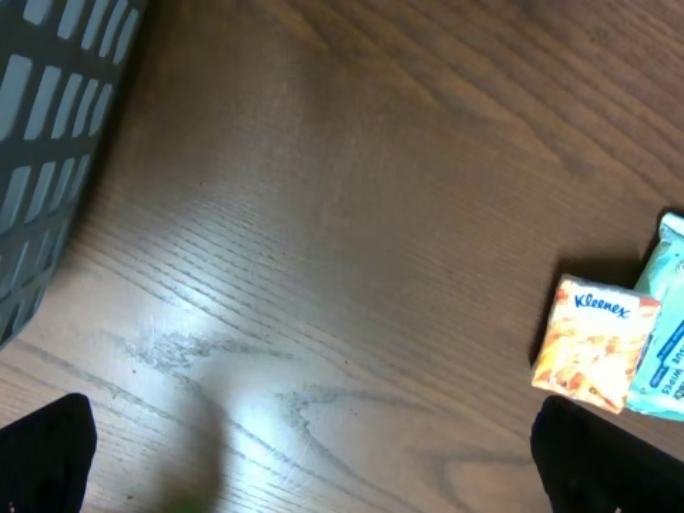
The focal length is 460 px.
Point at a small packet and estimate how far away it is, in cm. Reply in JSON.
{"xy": [603, 315], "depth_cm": 28.1}
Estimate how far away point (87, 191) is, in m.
0.283
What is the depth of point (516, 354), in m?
0.318
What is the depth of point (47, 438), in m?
0.084
